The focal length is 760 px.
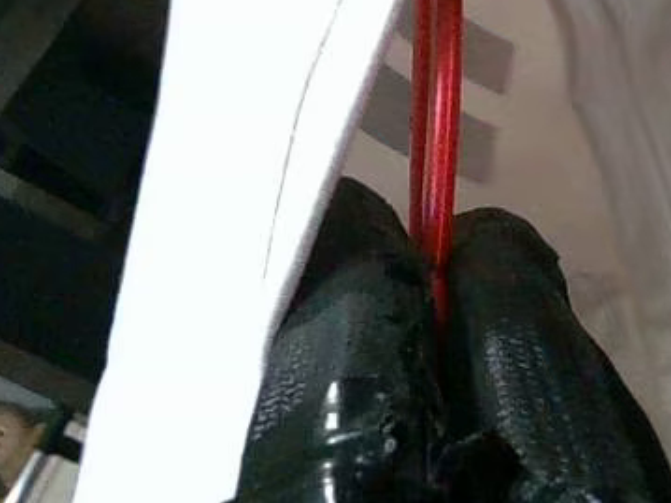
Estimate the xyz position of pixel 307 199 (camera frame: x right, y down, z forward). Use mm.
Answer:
(-3, -5, 75)

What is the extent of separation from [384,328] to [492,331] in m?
0.011

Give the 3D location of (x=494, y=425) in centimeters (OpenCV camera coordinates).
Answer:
(1.3, 1.4, 6.4)

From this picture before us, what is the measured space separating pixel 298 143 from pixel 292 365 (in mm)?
27

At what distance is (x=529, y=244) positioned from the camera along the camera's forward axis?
82mm

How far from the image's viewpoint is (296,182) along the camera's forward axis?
7.8 centimetres

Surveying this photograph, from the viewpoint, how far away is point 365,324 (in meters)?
0.065

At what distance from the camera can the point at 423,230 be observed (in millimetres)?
86

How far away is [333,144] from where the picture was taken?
7.6cm

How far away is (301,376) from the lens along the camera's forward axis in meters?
0.064

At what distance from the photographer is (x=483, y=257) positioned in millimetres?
79

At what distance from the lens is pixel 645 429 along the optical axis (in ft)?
0.213

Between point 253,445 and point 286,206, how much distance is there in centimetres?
2.5
